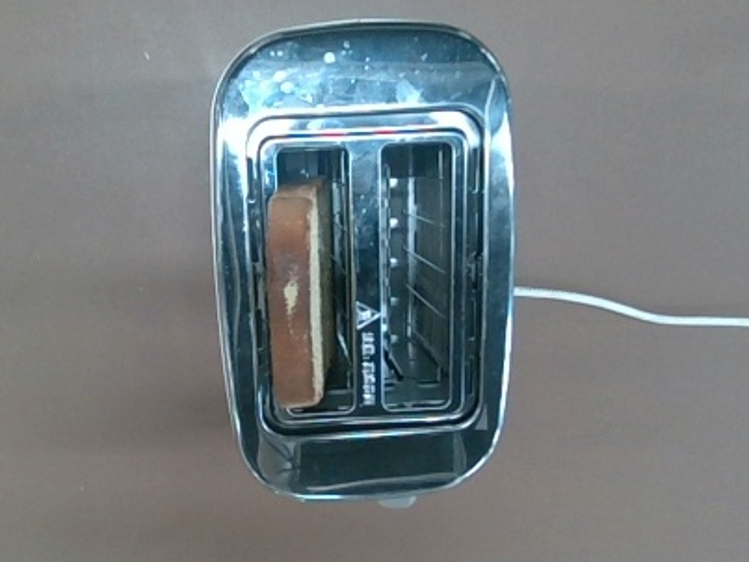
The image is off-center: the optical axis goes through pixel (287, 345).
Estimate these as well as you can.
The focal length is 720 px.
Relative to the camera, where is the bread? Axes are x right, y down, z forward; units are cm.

(0.9, -2.1, 31.7)

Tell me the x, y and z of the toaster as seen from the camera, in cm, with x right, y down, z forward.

(3.7, -4.4, 36.7)

